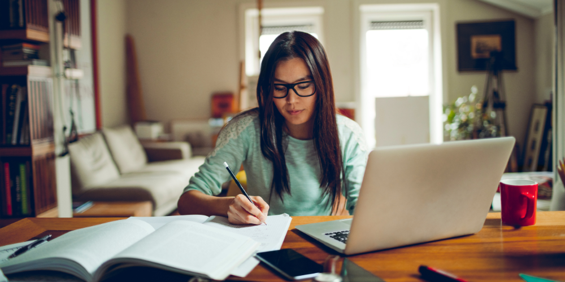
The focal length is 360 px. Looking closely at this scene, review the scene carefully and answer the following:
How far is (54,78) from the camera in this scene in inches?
110

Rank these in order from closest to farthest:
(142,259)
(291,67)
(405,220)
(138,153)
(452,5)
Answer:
(142,259) → (405,220) → (291,67) → (138,153) → (452,5)

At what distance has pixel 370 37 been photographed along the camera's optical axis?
477cm

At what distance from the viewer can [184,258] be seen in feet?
2.01

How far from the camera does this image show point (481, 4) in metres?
4.43

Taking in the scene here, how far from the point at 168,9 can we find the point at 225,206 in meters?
4.41

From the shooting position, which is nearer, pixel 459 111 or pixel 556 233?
pixel 556 233

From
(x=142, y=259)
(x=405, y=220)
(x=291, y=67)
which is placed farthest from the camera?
(x=291, y=67)

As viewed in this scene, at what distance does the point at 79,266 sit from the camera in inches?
23.8

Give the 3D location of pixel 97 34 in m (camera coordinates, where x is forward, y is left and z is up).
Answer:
(3.87, 2.00, 1.16)

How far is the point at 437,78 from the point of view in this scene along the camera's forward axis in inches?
182

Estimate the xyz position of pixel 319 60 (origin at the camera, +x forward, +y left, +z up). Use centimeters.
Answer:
(122, -13, 28)

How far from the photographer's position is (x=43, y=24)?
259cm

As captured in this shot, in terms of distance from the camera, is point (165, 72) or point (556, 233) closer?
point (556, 233)

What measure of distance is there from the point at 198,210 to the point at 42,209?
2074mm

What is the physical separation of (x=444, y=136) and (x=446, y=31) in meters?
1.31

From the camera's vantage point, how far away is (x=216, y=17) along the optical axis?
466 cm

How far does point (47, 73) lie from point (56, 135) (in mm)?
485

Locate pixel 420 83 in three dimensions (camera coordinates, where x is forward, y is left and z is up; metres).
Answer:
(4.77, -1.84, 0.77)

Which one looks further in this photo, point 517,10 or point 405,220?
point 517,10

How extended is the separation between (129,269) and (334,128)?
840 mm

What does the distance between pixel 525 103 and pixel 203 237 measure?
16.2 feet

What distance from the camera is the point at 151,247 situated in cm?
64
